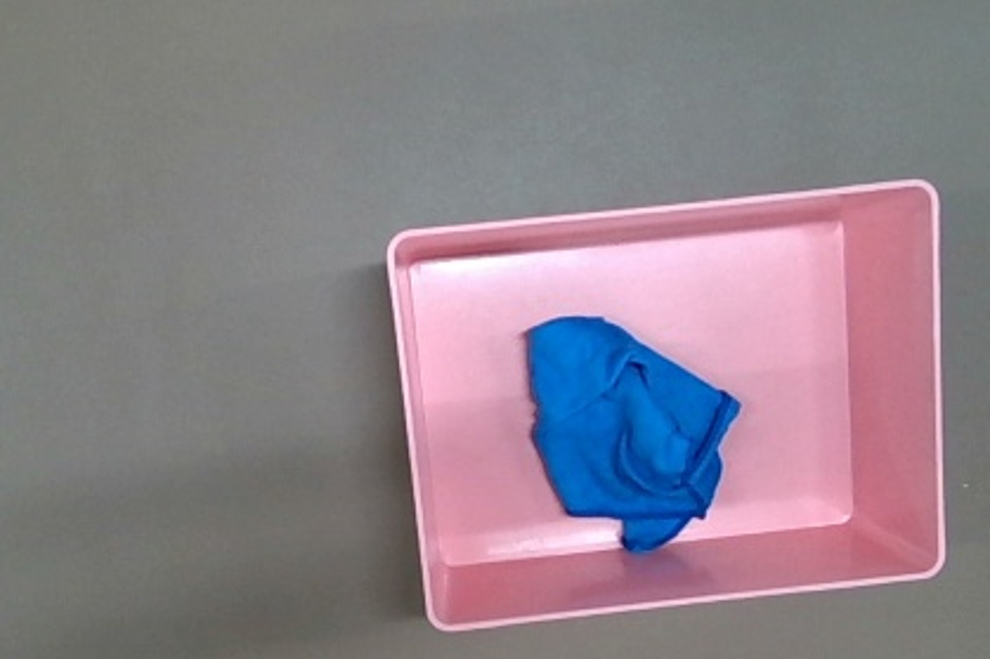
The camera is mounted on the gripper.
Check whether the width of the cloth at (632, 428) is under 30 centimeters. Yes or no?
yes
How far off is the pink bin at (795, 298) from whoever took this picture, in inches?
24.6 inches.
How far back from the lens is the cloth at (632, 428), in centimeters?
Somewhere near 61.8 centimeters.
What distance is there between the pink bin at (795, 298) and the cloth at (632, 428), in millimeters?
Estimated: 144 millimeters.
